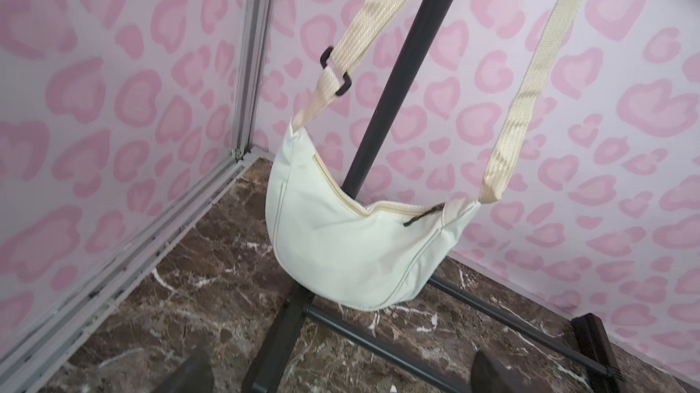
Ignoring left-right and up-down, how far ahead of the fingers along the gripper's pointing direction is the cream strap at pixel (515, 128)?
(A) 189mm
(B) 92mm
(A)

on the wrist cam picture how far up or down is the cream strap at pixel (515, 128) from where the fingers aim
(A) 26mm down
(B) 26mm up
(B)

Which side of the fingers is the cream strap at pixel (515, 128) on, and how far over?
(A) 152mm right
(B) 152mm left
(A)

